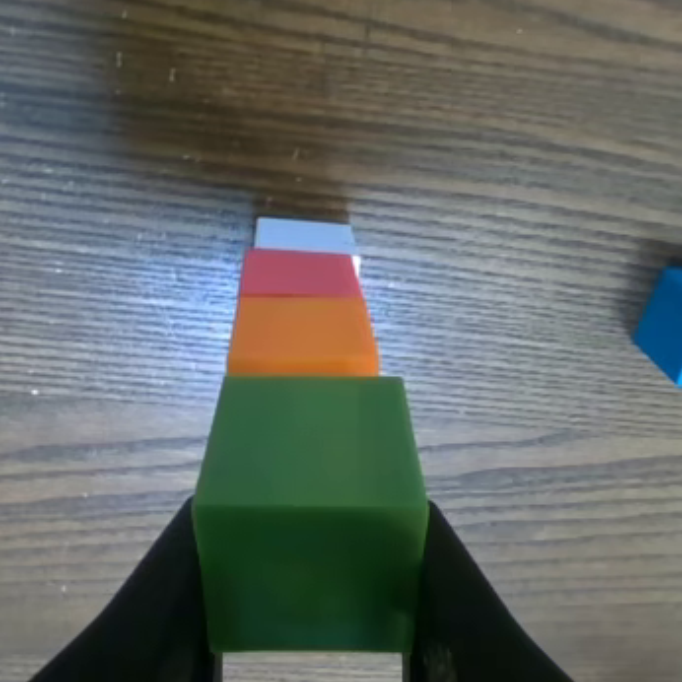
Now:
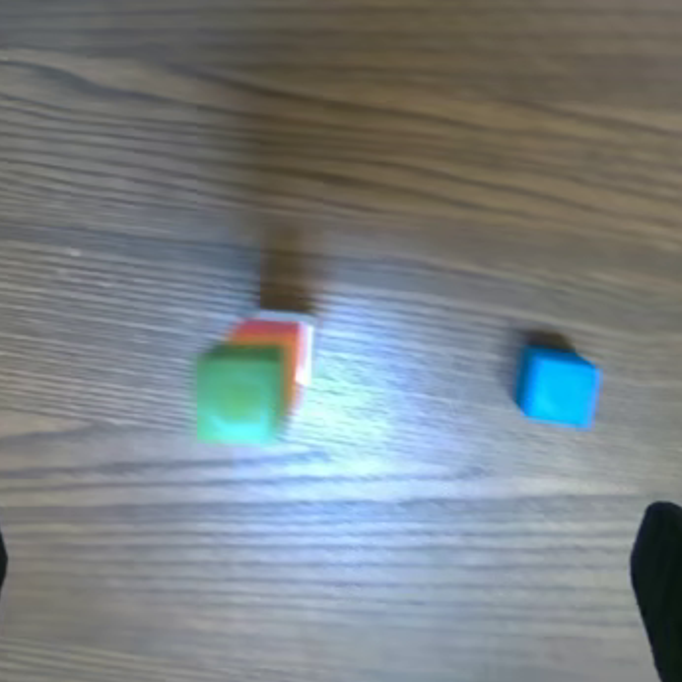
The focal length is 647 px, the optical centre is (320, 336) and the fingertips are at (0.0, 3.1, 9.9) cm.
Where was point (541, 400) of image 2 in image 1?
out of view
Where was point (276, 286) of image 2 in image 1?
[283, 177]
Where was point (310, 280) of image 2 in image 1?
[341, 168]
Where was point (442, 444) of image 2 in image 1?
[522, 401]
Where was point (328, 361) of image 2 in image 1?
[368, 293]
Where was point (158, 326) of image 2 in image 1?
[87, 245]
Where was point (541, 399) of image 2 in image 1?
out of view
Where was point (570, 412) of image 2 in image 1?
out of view
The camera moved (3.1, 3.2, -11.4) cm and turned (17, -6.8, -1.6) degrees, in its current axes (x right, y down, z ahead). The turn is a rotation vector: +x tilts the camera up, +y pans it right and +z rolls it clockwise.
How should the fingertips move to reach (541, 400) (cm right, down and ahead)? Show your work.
Same point in image 1: out of view, so can't triangulate
Depth by eye ≈ 26.3 cm
Right of the camera = (x − centre x) × depth ÷ focal length = (541 − 320) × 26.3 ÷ 647 = 9.0 cm
Down from the camera = (y − centre y) × depth ÷ focal length = (400 − 336) × 26.3 ÷ 647 = 2.6 cm
From the fingertips = (right, down, depth) − fingertips = (9.0, 2.6, 26.3) − (0.0, 3.1, 9.9) = (9.0, -0.5, 16.4) cm
Would closing now pinch that exact spot? no
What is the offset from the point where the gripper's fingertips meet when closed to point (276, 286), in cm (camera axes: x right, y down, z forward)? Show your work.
Same point in image 1: (283, 177)
Lens distortion: small
With the camera's turn undone = (283, 177) rotated by (-17, 6.8, 1.6) degrees = (362, 372)
Parallax in x = 362 − 276 = 86 px
Pixels from centre = 362 − 320 = 42 px
Depth = (focal length × move right − pixels from centre × move ahead) ÷ parallax = (647 × 3.1 − 42 × (-11.4)) ÷ 86 = (2005.7 − (-478.8)) ÷ 86 = 2484.5 ÷ 86 = 28.9 cm
Right of the camera = (x − centre x) × depth ÷ focal length = (276 − 320) × 28.9 ÷ 647 = -2.0 cm
Down from the camera = (y − centre y) × depth ÷ focal length = (286 − 336) × 28.9 ÷ 647 = -2.2 cm
From the fingertips = (right, down, depth) − fingertips = (-2.0, -2.2, 28.9) − (0.0, 3.1, 9.9) = (-2.0, -5.3, 19.0) cm
Would closing now pinch that exact spot? no
